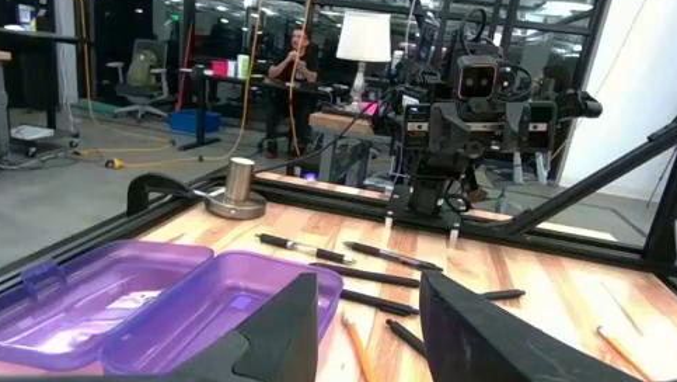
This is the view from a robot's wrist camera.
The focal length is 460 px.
Estimate the distance between the camera and the spot at column 533, row 90. Measure in centimeters.
=> 57.4 cm
Please report how much more distance separates the camera from the spot at column 658, row 31 than from the spot at column 215, row 364. Measure in centimeters.
=> 341.6 cm
From the camera's viewpoint, is the spot at column 639, row 45 closer in than the spot at column 482, row 65?
=> No
